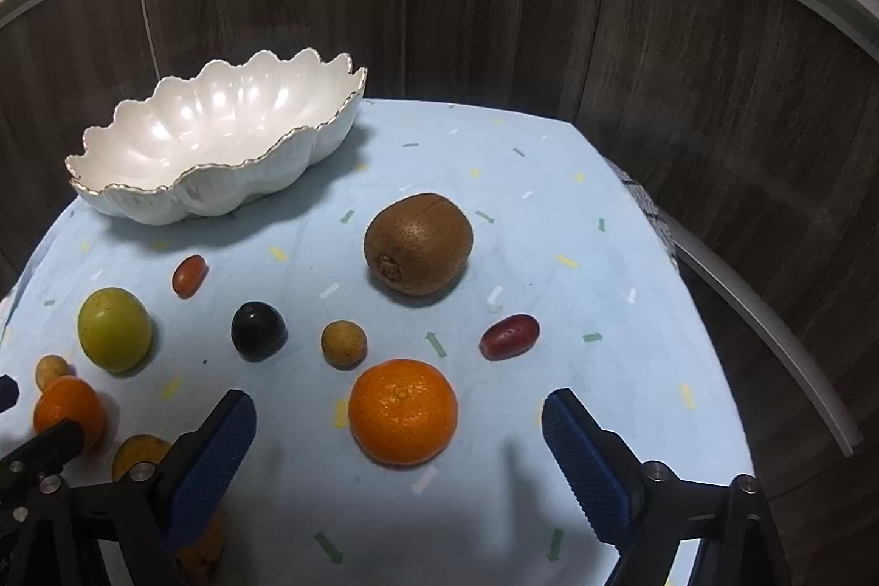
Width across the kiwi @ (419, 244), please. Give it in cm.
5.5 centimeters.
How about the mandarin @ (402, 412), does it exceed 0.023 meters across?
Yes.
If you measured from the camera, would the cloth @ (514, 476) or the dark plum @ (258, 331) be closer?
The cloth.
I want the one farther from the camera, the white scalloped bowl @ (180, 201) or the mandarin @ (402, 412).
The white scalloped bowl.
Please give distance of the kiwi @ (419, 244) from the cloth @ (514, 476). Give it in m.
0.119 meters.
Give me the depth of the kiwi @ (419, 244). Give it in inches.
7.2 inches.
